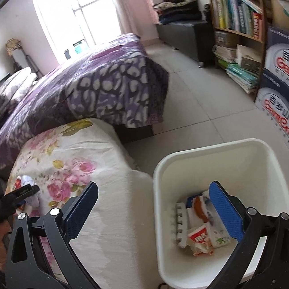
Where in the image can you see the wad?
(30, 199)

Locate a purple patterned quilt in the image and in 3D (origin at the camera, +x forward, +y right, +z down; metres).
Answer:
(100, 88), at (0.389, -0.139, -0.172)

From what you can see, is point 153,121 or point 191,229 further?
point 153,121

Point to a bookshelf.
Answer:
(234, 26)

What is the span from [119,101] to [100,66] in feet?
0.508

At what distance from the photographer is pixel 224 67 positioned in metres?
0.763

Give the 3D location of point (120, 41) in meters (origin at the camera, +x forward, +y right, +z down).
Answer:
(0.704, -0.169, -0.671)

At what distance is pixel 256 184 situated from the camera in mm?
215

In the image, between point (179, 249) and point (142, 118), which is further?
point (142, 118)

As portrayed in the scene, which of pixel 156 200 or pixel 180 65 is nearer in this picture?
pixel 156 200

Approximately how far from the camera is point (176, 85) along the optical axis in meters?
0.837

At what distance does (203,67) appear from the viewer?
923 millimetres

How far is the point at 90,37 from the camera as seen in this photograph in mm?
1687

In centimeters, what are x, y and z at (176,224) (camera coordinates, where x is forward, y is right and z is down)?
(30.4, 8.0, 20.6)

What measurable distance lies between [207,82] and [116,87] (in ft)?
2.243

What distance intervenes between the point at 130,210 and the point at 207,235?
0.231 metres

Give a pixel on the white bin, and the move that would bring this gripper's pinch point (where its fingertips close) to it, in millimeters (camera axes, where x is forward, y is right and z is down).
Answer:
[210,149], offset (85, 101, -30)

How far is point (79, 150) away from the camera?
0.314 m

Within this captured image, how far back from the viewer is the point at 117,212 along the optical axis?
0.197 m

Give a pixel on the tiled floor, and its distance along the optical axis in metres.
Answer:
[194,106], 0.672 metres

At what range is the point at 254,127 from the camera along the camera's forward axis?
1.598 ft

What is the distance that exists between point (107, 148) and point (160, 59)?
1.330 m
